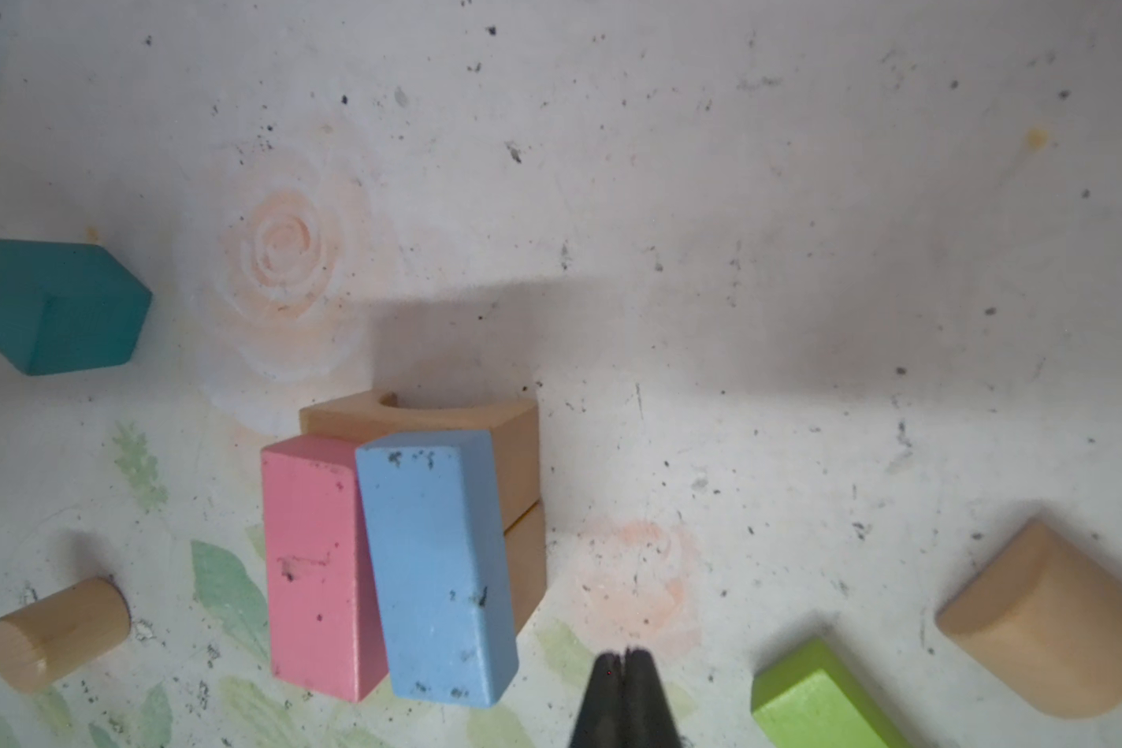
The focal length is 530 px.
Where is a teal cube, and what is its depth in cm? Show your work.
Pixel: (57, 308)
Opposite edges: (58, 373), (65, 243)
Apparent size = sqrt((65 - 58)**2 + (373 - 243)**2) = 130 px
Real size ~ 4.2 cm
Depth = focal length * real size / apparent size = 530 * 4.2 / 130 = 17.1 cm
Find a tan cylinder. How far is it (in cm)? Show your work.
Pixel: (57, 635)
Opposite edges: (44, 598), (76, 669)
Apparent size = sqrt((76 - 44)**2 + (669 - 598)**2) = 78 px
Real size ~ 2.9 cm
Depth = focal length * real size / apparent size = 530 * 2.9 / 78 = 19.7 cm
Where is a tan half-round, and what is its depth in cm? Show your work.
Pixel: (1052, 619)
Opposite edges: (1008, 687), (1105, 567)
Apparent size = sqrt((1105 - 1008)**2 + (687 - 567)**2) = 154 px
Real size ~ 3.4 cm
Depth = focal length * real size / apparent size = 530 * 3.4 / 154 = 11.7 cm
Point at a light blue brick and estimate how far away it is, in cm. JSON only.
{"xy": [437, 567], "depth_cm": 12.3}
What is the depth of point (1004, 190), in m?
0.121
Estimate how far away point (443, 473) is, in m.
0.119
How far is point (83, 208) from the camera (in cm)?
19.4
